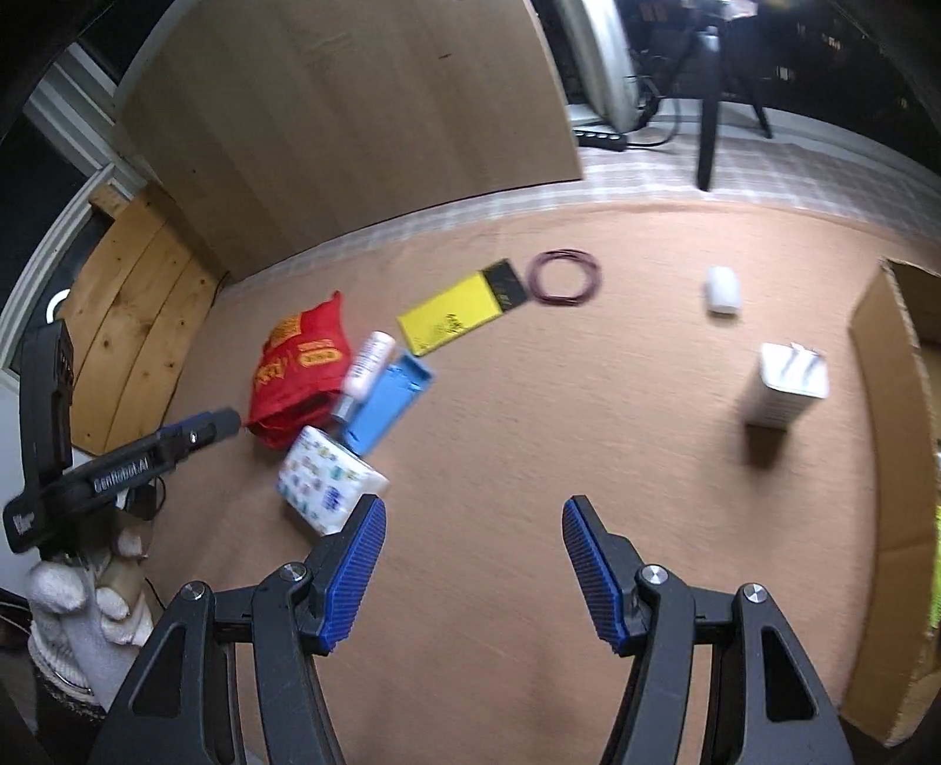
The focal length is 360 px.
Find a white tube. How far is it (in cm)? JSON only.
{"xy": [367, 365], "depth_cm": 25.8}
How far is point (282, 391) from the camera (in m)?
0.258
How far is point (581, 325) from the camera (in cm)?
22.4
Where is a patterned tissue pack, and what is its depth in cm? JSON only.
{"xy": [327, 479], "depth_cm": 22.0}
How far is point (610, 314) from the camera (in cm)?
21.9
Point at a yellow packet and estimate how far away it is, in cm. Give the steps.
Location: (452, 315)
Edge pixels: (403, 338), (519, 278)
Apparent span = √((519 − 403)² + (338 − 278)²) = 131 px
True span ≈ 10.1 cm
Depth = focal length × true span ÷ apparent span = 360 × 10.1 ÷ 131 = 27.8 cm
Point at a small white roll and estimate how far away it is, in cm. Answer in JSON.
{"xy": [721, 289], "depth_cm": 18.3}
